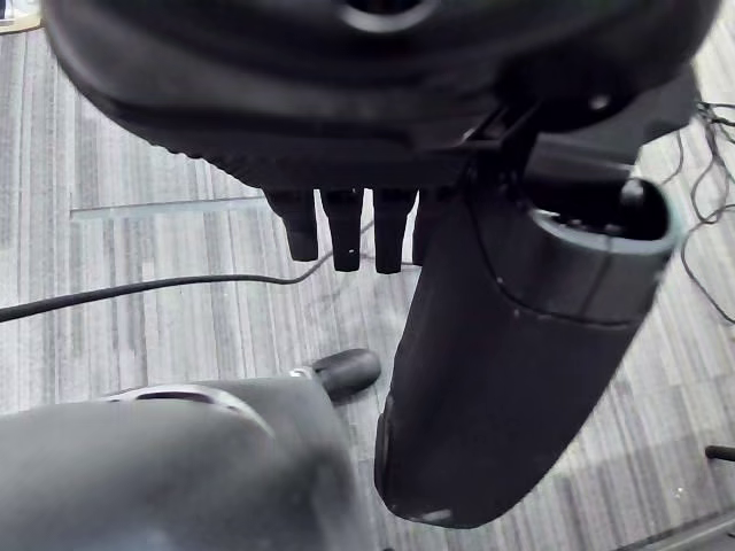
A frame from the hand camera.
What's the range from the camera to pixel (x=211, y=23)?
4.1 centimetres
What's the range from the camera to pixel (x=445, y=369)?
7.2 centimetres
What's the range from the camera to pixel (x=624, y=184)?
5.0 centimetres
What's the range from the camera to pixel (x=68, y=110)?
65.7 centimetres
What's the range from the camera to pixel (x=675, y=160)?
86.9 centimetres
